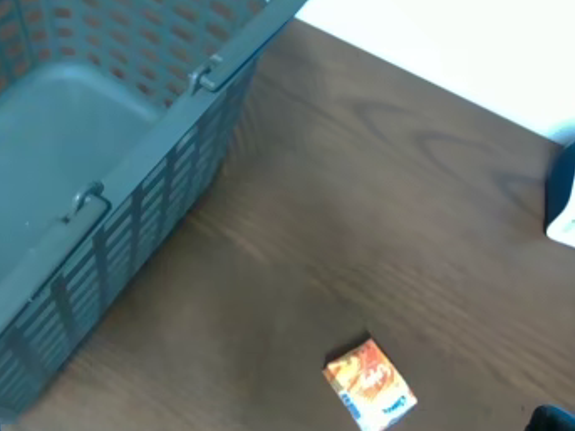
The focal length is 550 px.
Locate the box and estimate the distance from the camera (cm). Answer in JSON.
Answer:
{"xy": [369, 386], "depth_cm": 48.4}

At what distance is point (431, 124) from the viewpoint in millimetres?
699

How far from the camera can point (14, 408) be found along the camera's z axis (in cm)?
38.0

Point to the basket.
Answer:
(61, 302)

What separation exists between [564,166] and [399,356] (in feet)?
1.037

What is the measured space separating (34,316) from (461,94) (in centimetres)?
62.1

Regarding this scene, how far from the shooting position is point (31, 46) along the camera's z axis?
548 millimetres

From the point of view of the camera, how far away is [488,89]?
2.344ft

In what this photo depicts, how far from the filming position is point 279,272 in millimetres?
555

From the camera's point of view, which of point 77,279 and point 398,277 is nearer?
point 77,279

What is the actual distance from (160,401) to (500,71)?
1.809 ft

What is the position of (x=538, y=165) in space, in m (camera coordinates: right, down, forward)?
(0.315, -0.062, 0.706)

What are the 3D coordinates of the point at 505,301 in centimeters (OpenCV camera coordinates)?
(23.5, 9.3, 59.7)

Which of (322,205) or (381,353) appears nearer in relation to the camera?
(381,353)

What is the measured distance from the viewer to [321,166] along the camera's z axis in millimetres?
632

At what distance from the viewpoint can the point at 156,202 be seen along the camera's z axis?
1.231ft

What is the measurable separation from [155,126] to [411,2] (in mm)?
487

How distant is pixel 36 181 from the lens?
51.6 cm

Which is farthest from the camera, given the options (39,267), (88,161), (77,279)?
(88,161)
